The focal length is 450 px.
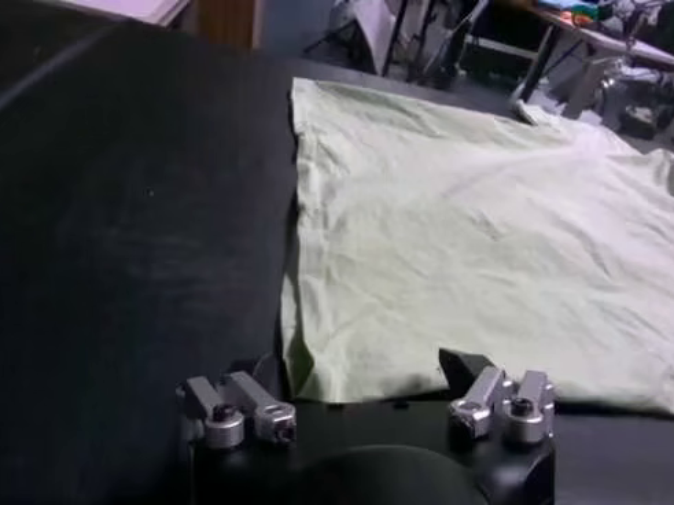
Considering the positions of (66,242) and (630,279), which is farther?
(630,279)

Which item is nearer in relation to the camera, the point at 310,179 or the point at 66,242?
the point at 66,242

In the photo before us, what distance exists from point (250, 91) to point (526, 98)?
7.460 feet

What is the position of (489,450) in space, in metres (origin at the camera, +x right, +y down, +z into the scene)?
(0.051, 0.067, 0.150)

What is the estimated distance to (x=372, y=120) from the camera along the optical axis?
0.500 metres

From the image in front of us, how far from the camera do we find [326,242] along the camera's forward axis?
1.037ft

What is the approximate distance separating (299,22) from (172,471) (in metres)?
4.200

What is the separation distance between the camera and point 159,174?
33.9cm

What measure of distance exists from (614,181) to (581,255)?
0.216 m

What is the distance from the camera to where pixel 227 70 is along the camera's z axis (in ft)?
1.722

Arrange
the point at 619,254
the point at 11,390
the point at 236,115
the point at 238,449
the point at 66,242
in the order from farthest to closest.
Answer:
the point at 236,115, the point at 619,254, the point at 66,242, the point at 11,390, the point at 238,449

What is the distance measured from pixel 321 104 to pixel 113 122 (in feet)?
0.701

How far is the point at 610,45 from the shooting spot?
1456 mm

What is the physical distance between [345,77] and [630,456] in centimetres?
51.9

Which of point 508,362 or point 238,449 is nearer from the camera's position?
point 238,449

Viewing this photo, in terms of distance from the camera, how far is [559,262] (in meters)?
0.361

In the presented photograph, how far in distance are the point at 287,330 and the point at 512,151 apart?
396 millimetres

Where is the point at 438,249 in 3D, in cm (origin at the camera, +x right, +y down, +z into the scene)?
(7.7, -0.3, 34.1)

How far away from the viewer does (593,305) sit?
0.332 m

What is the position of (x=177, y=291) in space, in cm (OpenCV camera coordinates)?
(-9.0, 2.2, 25.7)

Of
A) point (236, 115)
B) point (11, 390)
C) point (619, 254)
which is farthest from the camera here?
point (236, 115)

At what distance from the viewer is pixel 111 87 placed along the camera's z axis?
1.411 ft

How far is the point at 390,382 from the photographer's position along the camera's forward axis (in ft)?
0.778
